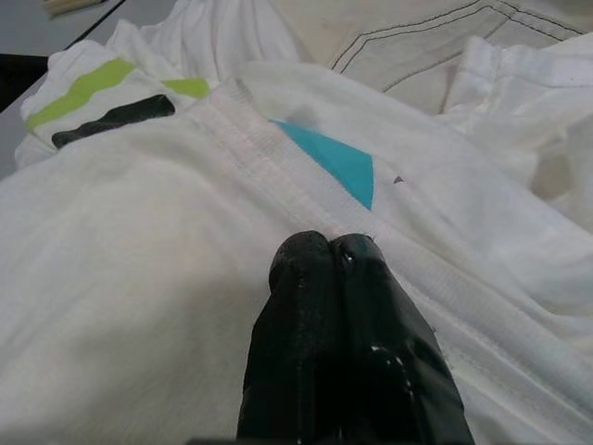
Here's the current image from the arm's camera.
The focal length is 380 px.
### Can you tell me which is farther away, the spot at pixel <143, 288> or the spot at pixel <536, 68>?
spot at pixel <536, 68>

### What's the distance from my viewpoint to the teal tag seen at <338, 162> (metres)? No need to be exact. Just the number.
0.11

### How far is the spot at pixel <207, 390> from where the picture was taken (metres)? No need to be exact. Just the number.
0.09

